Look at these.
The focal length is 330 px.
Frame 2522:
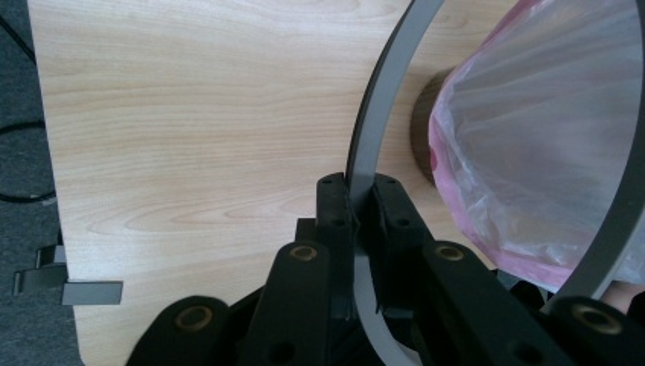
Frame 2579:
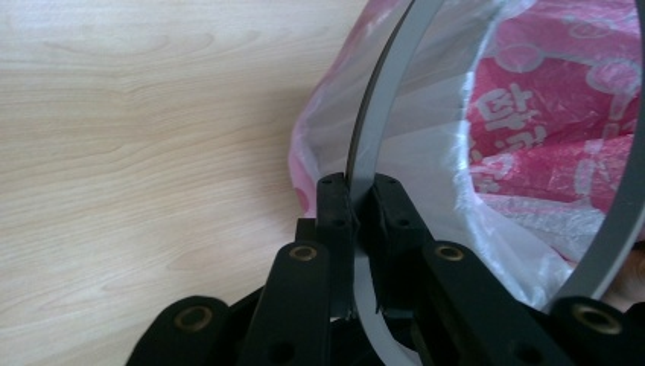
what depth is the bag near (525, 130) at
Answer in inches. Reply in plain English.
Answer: Judging by eye, the bag near (525, 130) is 11.7 in from the camera.
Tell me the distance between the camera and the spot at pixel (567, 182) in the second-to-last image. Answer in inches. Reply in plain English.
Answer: Measured from the camera, the spot at pixel (567, 182) in the second-to-last image is 10.5 in away.
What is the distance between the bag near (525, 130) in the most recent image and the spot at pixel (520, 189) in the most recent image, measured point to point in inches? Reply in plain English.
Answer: Between the bag near (525, 130) in the most recent image and the spot at pixel (520, 189) in the most recent image, the distance is 2.3 in.
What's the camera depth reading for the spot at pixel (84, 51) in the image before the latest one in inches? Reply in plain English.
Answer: The range from the camera to the spot at pixel (84, 51) in the image before the latest one is 10.8 in.
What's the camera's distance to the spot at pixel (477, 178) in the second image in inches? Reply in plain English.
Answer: The spot at pixel (477, 178) in the second image has a depth from the camera of 11.6 in.
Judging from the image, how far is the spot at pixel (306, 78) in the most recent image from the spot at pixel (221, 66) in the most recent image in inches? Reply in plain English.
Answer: Measured point to point, the spot at pixel (306, 78) in the most recent image and the spot at pixel (221, 66) in the most recent image are 3.8 in apart.
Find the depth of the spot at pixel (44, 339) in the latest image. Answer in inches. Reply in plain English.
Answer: The estimated depth of the spot at pixel (44, 339) in the latest image from the camera is 12.0 in.
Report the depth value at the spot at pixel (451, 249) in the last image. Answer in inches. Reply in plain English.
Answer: Judging by eye, the spot at pixel (451, 249) in the last image is 2.9 in from the camera.
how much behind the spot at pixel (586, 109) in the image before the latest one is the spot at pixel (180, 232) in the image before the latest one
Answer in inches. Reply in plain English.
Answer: With the spot at pixel (586, 109) in the image before the latest one set to zero depth, the spot at pixel (180, 232) in the image before the latest one sits at 3.0 in.
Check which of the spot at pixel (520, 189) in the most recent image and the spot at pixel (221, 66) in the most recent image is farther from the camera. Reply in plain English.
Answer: Between the spot at pixel (520, 189) in the most recent image and the spot at pixel (221, 66) in the most recent image, the more distant from the lens is the spot at pixel (221, 66) in the most recent image.
